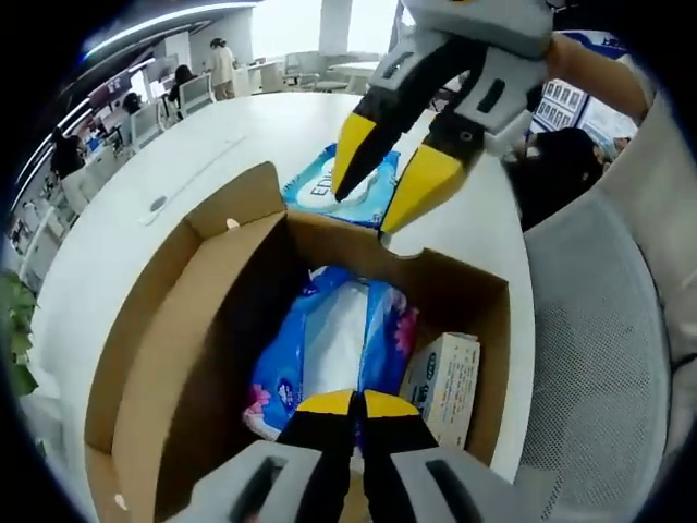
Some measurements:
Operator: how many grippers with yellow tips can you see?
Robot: There are two grippers with yellow tips, one at the top and one at the bottom.
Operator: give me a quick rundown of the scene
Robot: An open brown box sits on a white table in an office, with a blue plastic-wrapped pack and a small white carton inside it. Two yellow-tipped grippers are over the box, and another light blue pack lies on the table behind it. People, chairs and desks are visible in the background.
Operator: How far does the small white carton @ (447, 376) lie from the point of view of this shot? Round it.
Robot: 12cm
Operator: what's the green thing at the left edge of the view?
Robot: It looks like the leaves of a plant.
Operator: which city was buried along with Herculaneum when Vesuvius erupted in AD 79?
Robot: Pompeii was buried in that eruption.
